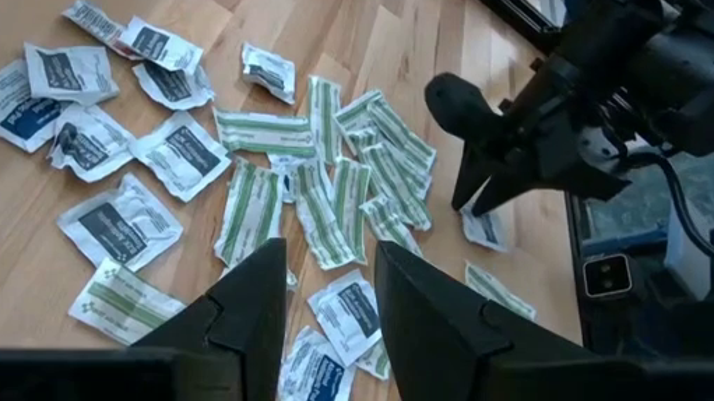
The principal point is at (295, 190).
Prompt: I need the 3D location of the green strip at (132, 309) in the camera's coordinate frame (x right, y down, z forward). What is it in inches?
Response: (-3.5, 2.6, 9.7)

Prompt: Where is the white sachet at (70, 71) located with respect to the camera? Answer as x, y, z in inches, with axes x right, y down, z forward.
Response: (-5.7, -3.0, 11.4)

